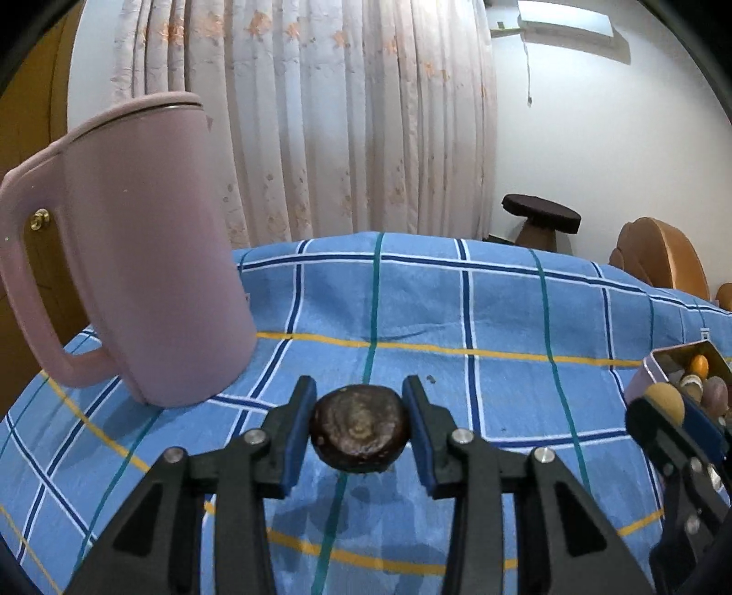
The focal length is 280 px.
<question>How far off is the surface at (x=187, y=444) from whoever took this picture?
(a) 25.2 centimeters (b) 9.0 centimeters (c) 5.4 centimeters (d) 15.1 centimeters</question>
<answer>d</answer>
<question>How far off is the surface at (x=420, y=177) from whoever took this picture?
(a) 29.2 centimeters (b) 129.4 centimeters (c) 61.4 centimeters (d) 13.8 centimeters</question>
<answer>b</answer>
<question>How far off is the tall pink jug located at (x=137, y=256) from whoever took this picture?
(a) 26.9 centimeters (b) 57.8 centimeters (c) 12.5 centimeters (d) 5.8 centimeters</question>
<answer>c</answer>
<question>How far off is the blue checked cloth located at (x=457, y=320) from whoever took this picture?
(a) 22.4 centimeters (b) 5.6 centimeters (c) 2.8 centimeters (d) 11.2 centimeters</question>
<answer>a</answer>
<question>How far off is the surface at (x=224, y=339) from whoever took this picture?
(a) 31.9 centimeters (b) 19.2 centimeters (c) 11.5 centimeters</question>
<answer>b</answer>
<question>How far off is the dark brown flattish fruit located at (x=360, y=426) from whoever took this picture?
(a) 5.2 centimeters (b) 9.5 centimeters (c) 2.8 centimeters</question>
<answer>b</answer>
